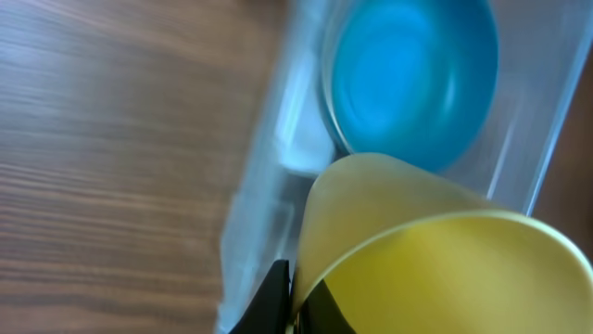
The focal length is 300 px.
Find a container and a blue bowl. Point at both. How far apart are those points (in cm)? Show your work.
Container: at (544, 27), depth ≈ 43.8 cm
Blue bowl: at (410, 70), depth ≈ 34.3 cm
Difference across the image ≈ 25.2 cm
Depth difference = 43.8 − 34.3 = 9.5 cm
Total distance = √(difference across the image² + depth difference²) = √(25.2² + 9.5²) = 26.9 cm
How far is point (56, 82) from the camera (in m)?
0.246
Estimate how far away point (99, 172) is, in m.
0.267
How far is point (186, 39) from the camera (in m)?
0.275
